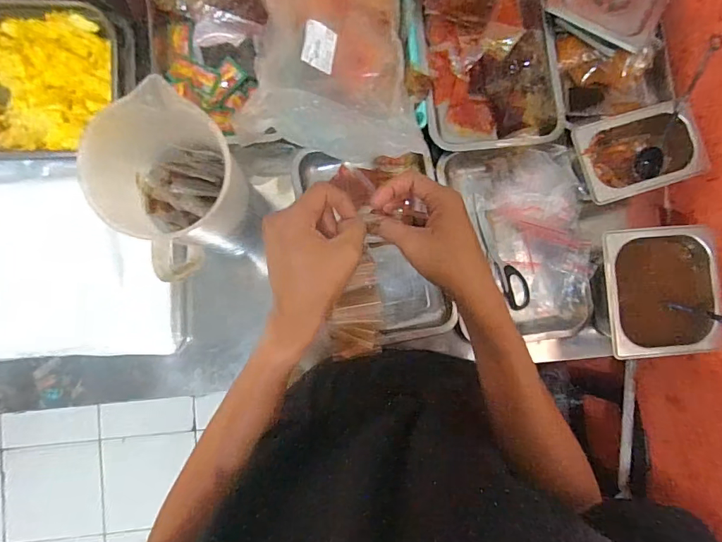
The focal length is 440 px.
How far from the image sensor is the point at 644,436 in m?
0.748

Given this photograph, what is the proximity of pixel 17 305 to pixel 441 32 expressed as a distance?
72.4cm

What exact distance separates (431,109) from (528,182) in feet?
0.590

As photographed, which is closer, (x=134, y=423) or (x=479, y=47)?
(x=479, y=47)

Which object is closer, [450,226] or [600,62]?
[450,226]

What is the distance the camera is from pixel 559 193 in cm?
63.0

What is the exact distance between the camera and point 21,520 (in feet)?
4.670

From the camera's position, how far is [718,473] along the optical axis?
0.595 m

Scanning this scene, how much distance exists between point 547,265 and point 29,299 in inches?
29.38

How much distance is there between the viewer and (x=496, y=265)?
0.661m

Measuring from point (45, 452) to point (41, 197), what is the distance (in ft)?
3.945

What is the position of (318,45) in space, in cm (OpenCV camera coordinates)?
(-4.8, -27.9, 57.6)

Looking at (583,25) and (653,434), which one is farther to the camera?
(653,434)

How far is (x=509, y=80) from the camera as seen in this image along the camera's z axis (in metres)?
0.662

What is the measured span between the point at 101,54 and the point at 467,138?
0.529m

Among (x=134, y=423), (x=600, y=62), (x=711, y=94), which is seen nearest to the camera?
(x=711, y=94)

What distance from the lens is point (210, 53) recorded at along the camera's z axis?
0.677 m

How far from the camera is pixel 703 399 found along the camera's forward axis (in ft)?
2.045

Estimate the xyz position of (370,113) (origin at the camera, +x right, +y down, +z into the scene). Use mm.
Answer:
(17, -196, 569)

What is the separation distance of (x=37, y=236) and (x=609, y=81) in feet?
2.828

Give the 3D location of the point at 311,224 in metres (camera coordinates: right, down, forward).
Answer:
(-0.037, -0.037, 0.370)

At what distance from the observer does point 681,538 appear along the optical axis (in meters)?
0.662

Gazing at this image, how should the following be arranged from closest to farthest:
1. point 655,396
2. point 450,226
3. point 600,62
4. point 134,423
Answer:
point 450,226 → point 600,62 → point 655,396 → point 134,423
